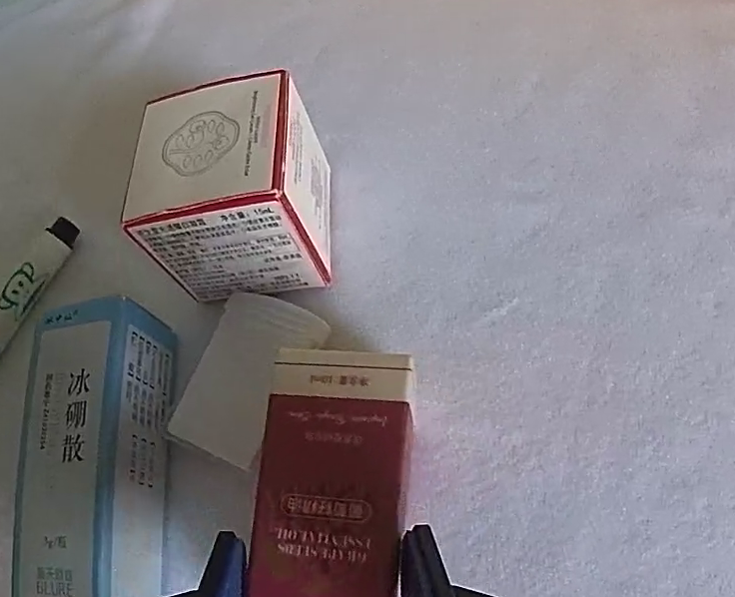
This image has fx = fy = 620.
What is the depth value of the point at 65,408? About 130 millimeters.
Who's farther from the camera here, the point at 332,406 or the point at 667,20? The point at 667,20.
the depth at the point at 460,265? About 161 millimeters.
Estimate the distance from the camera to the point at 500,100. About 184 millimeters.
Where along the depth axis is the point at 313,509, counting from the camera? About 111 millimeters.
distance camera the point at 426,11 About 208 millimeters.
